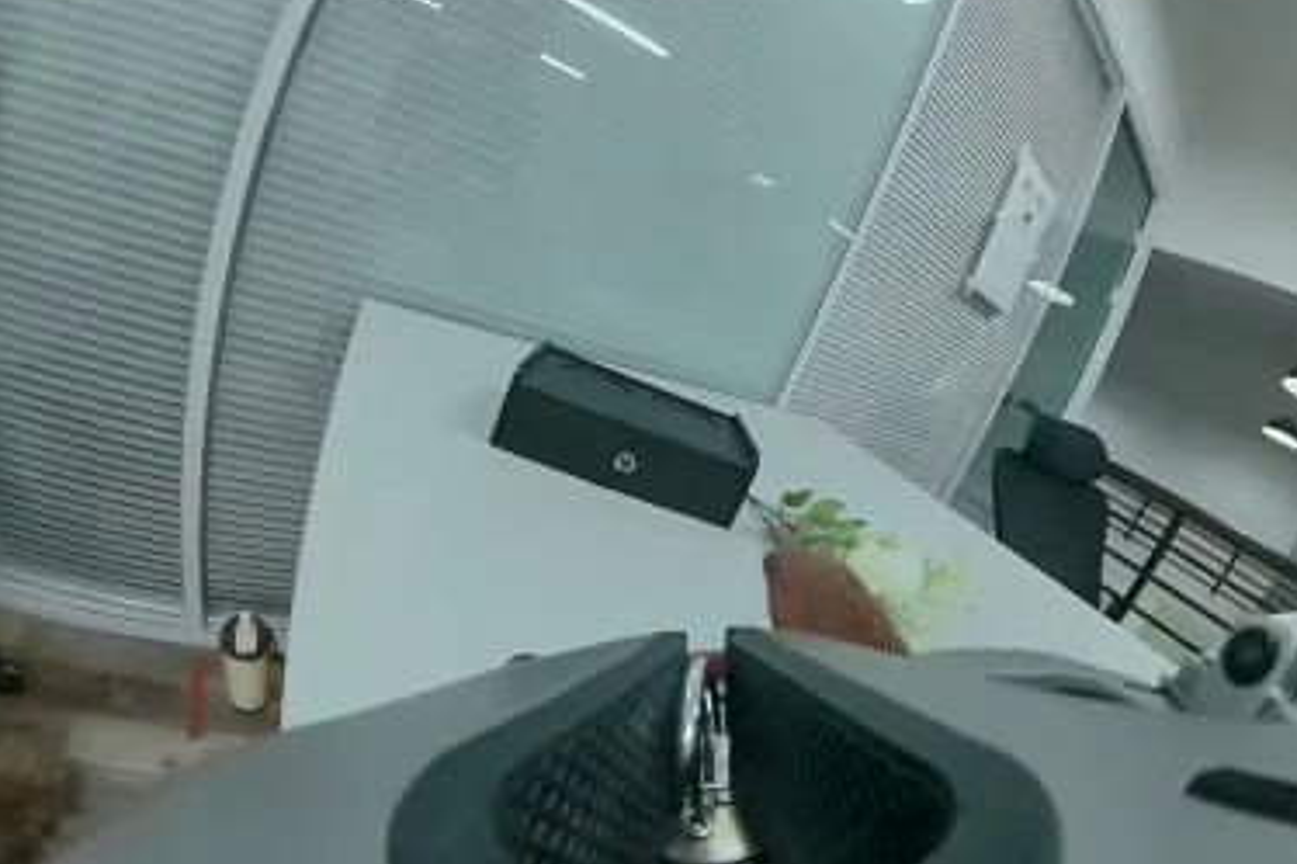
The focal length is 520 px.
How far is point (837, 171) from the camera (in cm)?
104.4
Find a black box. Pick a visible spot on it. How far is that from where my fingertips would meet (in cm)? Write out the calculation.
Where the fingertips would meet: at (740, 618), depth ≈ 11.0 cm
Black box: at (573, 414), depth ≈ 45.5 cm
Ahead = object depth − fingertip depth = 45.5 − 11.0 = 34.5 cm
Right of the fingertips ≈ -12.4 cm
Down from the fingertips ≈ -2.1 cm
Distance = √(ahead² + right² + down²) = √(34.5² + (-12.4)² + (-2.1)²) = 36.7 cm
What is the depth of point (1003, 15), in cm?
111.8
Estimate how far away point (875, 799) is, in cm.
6.1
